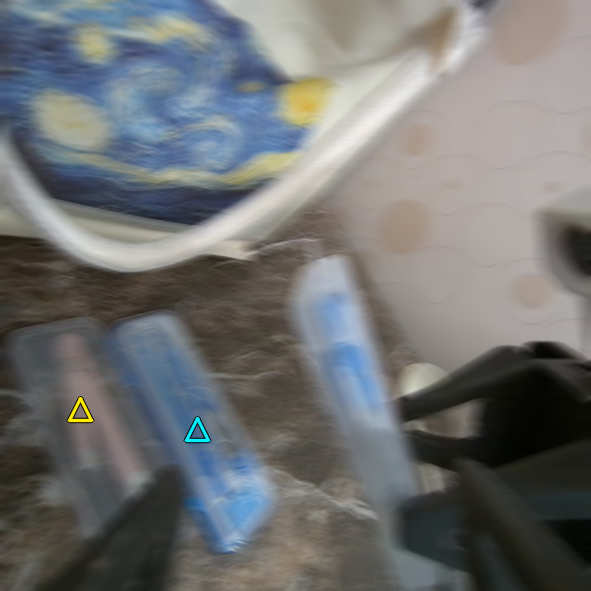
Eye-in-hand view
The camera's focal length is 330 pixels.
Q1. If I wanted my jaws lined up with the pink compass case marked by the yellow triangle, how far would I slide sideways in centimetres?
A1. 13.2 centimeters to the left

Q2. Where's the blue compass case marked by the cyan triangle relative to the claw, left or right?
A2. Left

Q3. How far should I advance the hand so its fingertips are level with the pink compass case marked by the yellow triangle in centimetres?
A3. 7.5 centimeters

